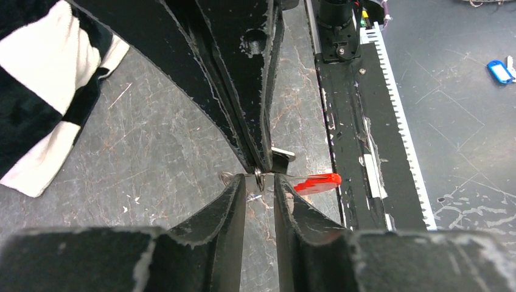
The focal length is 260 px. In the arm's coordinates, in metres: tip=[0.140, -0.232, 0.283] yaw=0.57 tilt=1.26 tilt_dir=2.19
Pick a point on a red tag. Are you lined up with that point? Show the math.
Red tag: pixel (321, 182)
Going straight down, the gripper lands at: (258, 179)
Offset right in the picture: about 0.038 m
Offset up in the picture: about 0.005 m
Picture right, in the arm's axes = (cos(yaw), sin(yaw)) = (cos(0.57), sin(0.57)) = (0.842, 0.540)
Picture up, in the arm's axes = (-sin(yaw), cos(yaw)) = (-0.540, 0.842)
Move = offset right * picture right + offset up * picture up = 0.038 * (0.842, 0.540) + 0.005 * (-0.540, 0.842) = (0.029, 0.025) m
New position = tip + move = (0.140, -0.232) + (0.029, 0.025) = (0.169, -0.207) m
Length of the move = sqrt(0.029^2 + 0.025^2) = 0.038 m
Lined up (within 0.02 m)? 0.038 >= 0.02, so no
